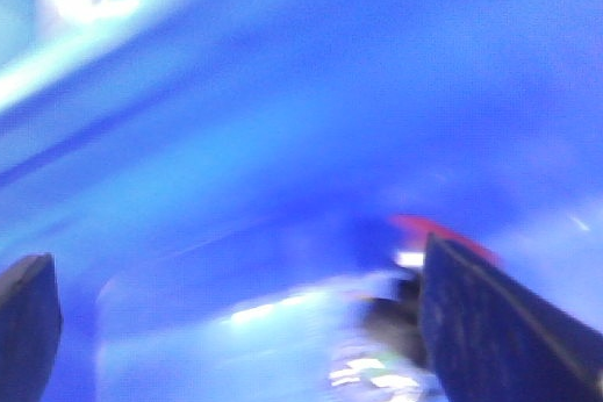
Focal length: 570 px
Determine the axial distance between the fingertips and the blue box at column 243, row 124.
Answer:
0.119 m
